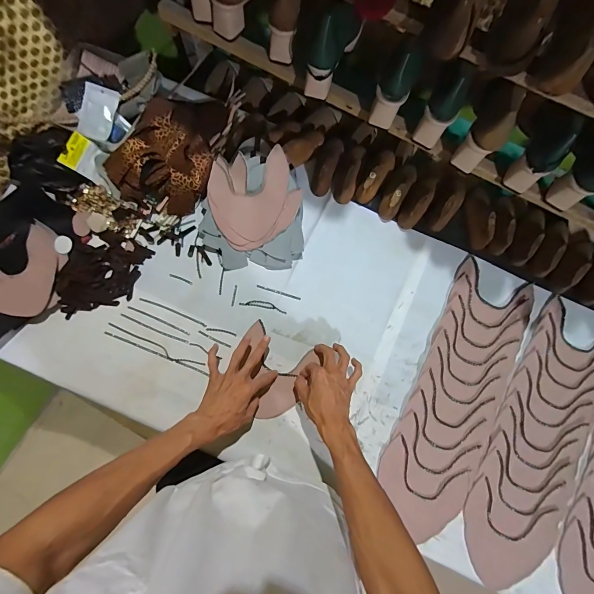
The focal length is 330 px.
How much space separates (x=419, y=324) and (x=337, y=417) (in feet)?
0.934

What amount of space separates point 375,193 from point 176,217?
16.90 inches

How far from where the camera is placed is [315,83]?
61.8cm

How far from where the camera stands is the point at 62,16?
0.710 metres

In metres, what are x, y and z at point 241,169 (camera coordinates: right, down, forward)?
(-0.109, -0.252, 0.664)

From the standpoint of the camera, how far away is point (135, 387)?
2.087ft

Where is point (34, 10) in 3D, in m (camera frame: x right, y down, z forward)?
(-0.499, -0.544, 0.645)

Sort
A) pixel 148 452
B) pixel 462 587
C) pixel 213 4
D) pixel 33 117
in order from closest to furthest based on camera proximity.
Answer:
1. pixel 148 452
2. pixel 213 4
3. pixel 33 117
4. pixel 462 587

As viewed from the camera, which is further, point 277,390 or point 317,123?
point 317,123

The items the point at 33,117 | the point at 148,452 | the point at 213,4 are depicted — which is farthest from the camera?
the point at 33,117

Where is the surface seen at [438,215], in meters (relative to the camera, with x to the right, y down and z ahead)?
(0.290, -0.167, 0.692)

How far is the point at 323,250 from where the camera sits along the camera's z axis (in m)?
0.709

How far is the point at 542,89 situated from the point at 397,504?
0.686 metres

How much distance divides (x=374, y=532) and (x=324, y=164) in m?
0.637

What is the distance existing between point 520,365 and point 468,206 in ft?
1.119

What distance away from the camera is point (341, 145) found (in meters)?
0.746

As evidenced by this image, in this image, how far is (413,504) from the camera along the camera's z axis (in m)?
0.605

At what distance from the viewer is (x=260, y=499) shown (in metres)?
0.384

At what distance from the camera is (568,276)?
2.234ft

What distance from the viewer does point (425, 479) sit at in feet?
2.017

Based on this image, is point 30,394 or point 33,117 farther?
point 30,394

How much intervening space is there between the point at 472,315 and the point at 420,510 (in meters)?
0.385

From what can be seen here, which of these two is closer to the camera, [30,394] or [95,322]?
[95,322]
